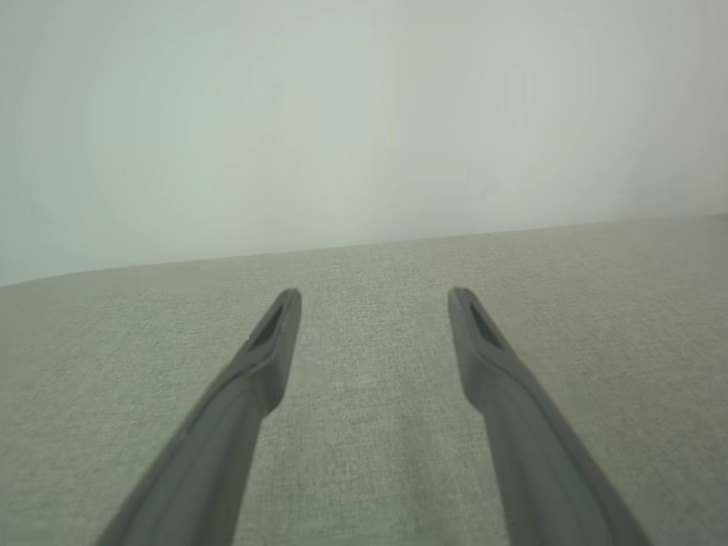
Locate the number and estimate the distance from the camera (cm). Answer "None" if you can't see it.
None

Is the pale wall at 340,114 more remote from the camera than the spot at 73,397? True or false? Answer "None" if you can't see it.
true

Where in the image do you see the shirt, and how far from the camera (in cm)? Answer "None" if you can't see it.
None

